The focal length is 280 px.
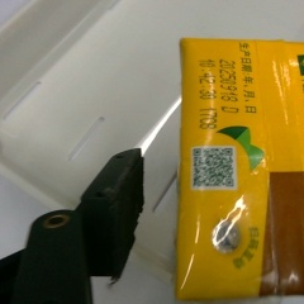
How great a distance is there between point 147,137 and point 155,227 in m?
0.059

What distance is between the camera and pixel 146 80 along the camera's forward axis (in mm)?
202

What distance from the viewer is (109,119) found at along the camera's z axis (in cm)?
19.4

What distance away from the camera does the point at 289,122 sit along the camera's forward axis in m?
0.068

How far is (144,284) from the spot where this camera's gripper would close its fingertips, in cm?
8.4

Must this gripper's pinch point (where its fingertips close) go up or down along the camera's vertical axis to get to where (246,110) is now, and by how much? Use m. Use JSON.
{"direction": "up", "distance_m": 0.018}

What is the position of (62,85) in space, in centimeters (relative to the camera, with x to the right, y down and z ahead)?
(-6.3, -4.8, 20.8)

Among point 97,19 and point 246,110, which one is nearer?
point 246,110

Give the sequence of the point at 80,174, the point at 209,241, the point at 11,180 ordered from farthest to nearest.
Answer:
the point at 80,174, the point at 11,180, the point at 209,241

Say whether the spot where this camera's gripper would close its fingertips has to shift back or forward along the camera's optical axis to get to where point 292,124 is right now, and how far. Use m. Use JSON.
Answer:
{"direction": "back", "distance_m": 0.043}

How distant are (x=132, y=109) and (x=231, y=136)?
13.4 centimetres

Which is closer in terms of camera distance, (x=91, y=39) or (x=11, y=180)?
(x=11, y=180)

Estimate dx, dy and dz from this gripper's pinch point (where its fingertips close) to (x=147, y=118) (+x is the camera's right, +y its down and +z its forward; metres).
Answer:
(-0.029, -0.030, 0.080)

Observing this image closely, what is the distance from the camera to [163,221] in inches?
6.45

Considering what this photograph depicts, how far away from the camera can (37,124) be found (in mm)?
198

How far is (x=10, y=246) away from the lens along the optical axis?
17.0cm

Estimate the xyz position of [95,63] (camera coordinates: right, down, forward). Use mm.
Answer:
(-41, -65, 212)

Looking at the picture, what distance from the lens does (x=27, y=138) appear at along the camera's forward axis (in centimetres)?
19.5

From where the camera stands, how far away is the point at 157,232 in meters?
0.162

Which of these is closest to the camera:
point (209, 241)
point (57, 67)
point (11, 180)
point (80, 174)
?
point (209, 241)

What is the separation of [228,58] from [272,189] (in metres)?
0.038

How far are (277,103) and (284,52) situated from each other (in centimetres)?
1.6

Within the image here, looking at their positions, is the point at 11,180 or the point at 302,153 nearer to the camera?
the point at 302,153

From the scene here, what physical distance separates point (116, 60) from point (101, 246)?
0.168 meters

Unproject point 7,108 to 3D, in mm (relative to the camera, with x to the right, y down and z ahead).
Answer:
(-98, -30, 205)

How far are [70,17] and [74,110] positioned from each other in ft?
0.250

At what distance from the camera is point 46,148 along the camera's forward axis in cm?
19.1
